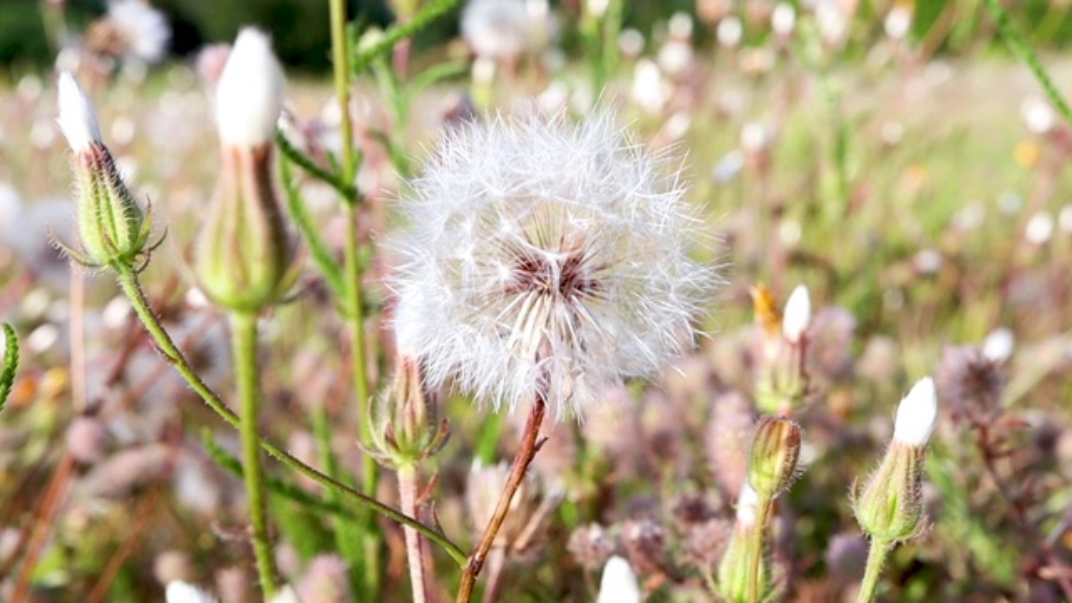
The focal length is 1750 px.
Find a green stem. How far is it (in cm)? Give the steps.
Pixel: (233, 421)
Edge pixels: (116, 270), (464, 565)
Span in the image = √((464 − 116)² + (565 − 270)²) = 456 px
Actual span ≈ 4.9 cm
Depth = focal length × actual span / span in the image = 1750 × 4.9 / 456 = 18.8 cm
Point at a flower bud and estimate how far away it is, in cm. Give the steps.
Pixel: (245, 186)
Edge pixels: (242, 310), (248, 29)
Span in the image = √((248 − 242)² + (310 − 29)²) = 281 px
Actual span ≈ 2.8 cm
Depth = focal length × actual span / span in the image = 1750 × 2.8 / 281 = 17.4 cm
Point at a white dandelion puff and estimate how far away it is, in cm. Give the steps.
Pixel: (545, 262)
Edge pixels: (397, 275), (709, 268)
Span in the image = √((709 − 397)² + (275 − 268)²) = 312 px
Actual span ≈ 3.7 cm
Depth = focal length × actual span / span in the image = 1750 × 3.7 / 312 = 20.8 cm
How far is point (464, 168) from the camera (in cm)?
21.2
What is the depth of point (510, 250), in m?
0.209
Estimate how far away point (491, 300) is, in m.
0.208
